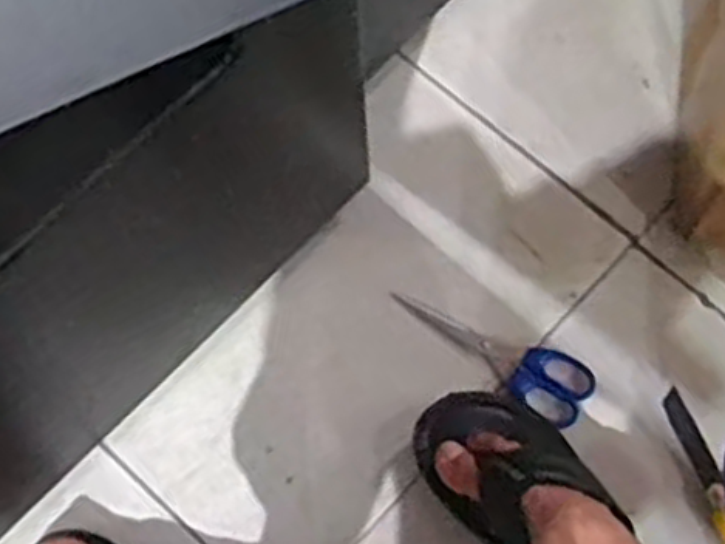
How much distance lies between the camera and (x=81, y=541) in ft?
2.373

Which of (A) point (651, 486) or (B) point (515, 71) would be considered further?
(B) point (515, 71)

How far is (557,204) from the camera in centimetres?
83.4

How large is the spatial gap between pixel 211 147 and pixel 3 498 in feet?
0.978

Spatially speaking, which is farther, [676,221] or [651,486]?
[676,221]

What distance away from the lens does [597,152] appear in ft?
2.781

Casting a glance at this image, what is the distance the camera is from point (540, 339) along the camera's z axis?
787 mm

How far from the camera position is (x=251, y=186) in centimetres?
80.5

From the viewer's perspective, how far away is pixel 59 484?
2.499ft

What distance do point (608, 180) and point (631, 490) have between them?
255 mm

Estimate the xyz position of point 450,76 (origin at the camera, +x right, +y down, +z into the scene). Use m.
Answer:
(0.075, -0.165, 0.881)

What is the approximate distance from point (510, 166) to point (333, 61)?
168 mm

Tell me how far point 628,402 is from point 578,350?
0.179 feet

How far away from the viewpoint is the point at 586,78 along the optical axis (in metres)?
0.873

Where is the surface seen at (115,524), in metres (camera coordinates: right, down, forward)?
(-0.178, 0.182, 0.748)

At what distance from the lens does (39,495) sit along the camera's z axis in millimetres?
760

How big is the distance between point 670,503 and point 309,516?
263mm

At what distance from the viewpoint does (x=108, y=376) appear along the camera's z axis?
0.773m

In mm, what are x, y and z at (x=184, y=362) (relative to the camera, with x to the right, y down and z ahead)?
(-135, 69, 790)

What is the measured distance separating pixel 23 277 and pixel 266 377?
0.616 ft
